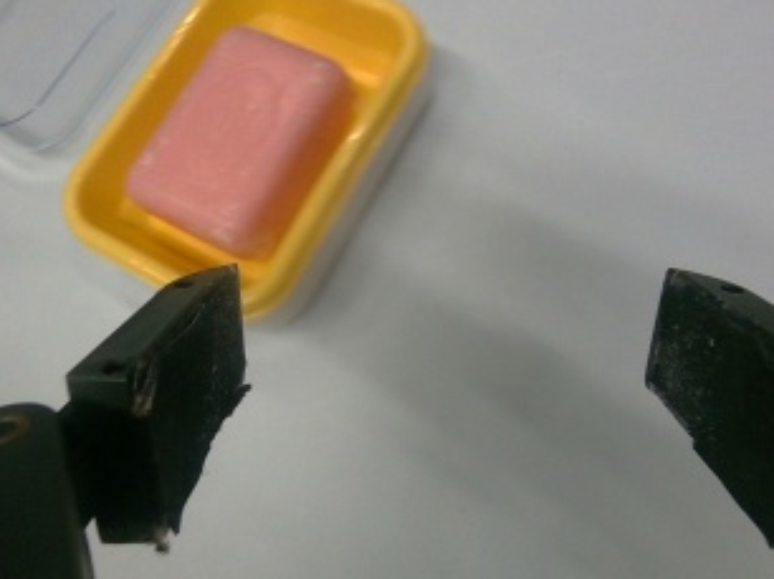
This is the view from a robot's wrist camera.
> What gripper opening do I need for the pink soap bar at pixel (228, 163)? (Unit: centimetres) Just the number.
5.5
